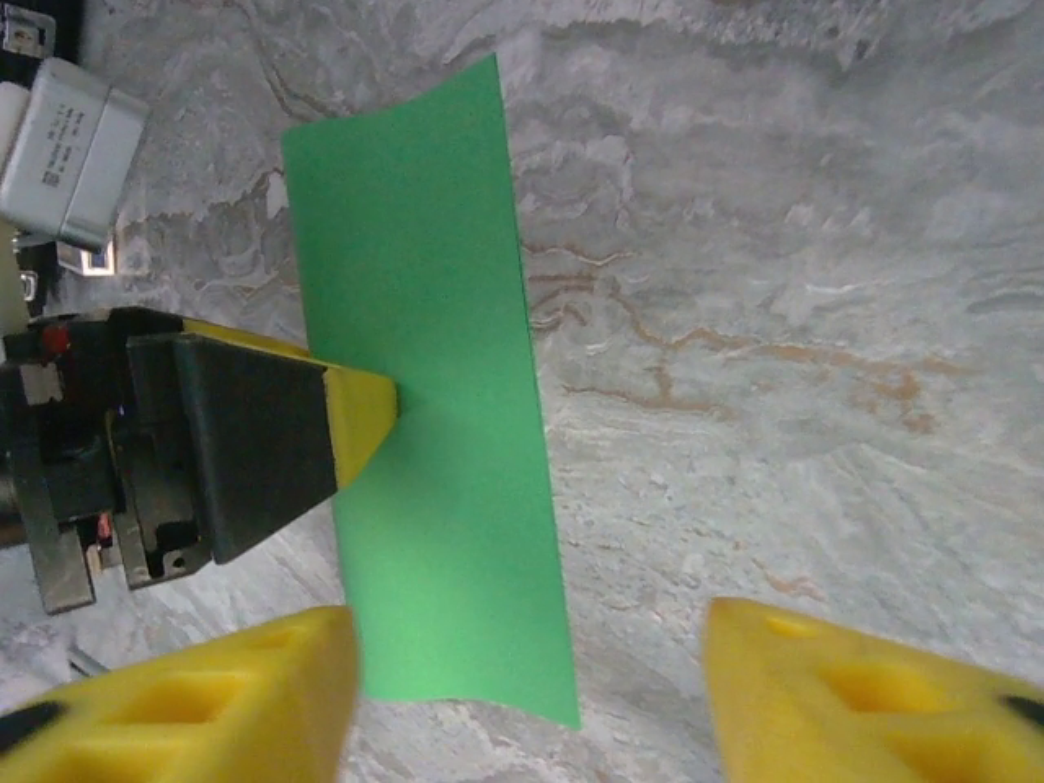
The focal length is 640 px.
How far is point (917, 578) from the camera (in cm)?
12.2
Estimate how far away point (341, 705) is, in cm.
8.7
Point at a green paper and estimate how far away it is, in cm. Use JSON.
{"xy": [400, 191], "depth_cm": 20.9}
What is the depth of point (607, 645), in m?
0.18
